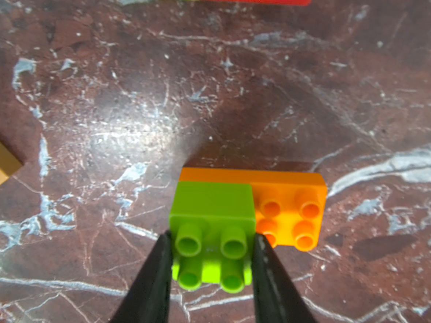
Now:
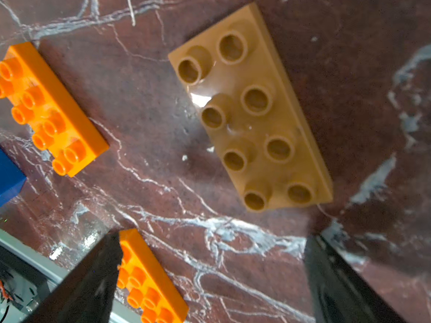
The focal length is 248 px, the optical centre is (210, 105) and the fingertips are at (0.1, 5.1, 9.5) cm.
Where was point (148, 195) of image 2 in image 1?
out of view
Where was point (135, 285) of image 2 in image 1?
out of view
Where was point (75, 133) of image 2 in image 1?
out of view
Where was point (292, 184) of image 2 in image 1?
out of view
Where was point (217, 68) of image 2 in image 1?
out of view
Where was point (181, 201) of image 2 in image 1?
out of view
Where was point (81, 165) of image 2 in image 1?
out of view
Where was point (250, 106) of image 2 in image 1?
out of view
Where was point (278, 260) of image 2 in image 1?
[31, 244]
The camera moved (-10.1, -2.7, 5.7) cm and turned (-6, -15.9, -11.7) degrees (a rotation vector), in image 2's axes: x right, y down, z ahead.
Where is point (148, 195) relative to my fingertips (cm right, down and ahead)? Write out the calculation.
Same point in image 1: out of view, so can't triangulate
Depth ≈ 13.3 cm
Right of the camera ≈ -3.3 cm
Down from the camera ≈ 4.5 cm
Offset = (right, down, depth) - fingertips = (-3.3, 4.5, 13.3) - (0.1, 5.1, 9.5) = (-3.4, -0.6, 3.8) cm
Between the fingers? no
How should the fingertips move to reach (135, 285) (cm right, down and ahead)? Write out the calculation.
Same point in image 1: out of view, so can't triangulate
Depth ≈ 14.9 cm
Right of the camera ≈ -4.5 cm
Down from the camera ≈ 10.1 cm
Offset = (right, down, depth) - fingertips = (-4.5, 10.1, 14.9) - (0.1, 5.1, 9.5) = (-4.6, 5.0, 5.4) cm
Between the fingers? no
